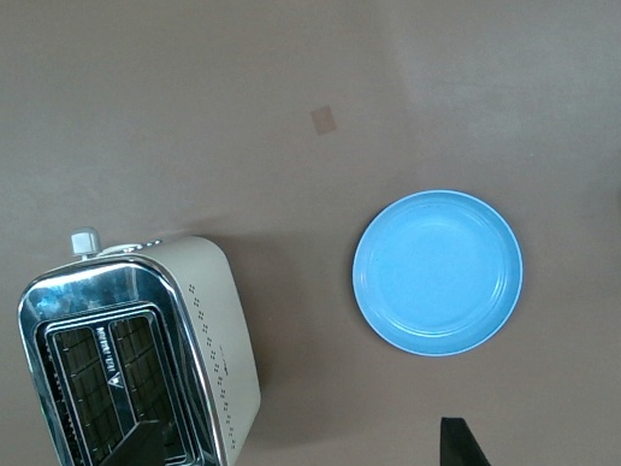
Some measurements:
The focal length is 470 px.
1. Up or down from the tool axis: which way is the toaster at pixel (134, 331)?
down
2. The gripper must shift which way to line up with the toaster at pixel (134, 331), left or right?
left
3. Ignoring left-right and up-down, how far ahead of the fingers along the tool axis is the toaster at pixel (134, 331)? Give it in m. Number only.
0.262
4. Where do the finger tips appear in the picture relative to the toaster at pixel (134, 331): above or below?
below
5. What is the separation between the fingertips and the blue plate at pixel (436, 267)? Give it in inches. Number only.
16.7
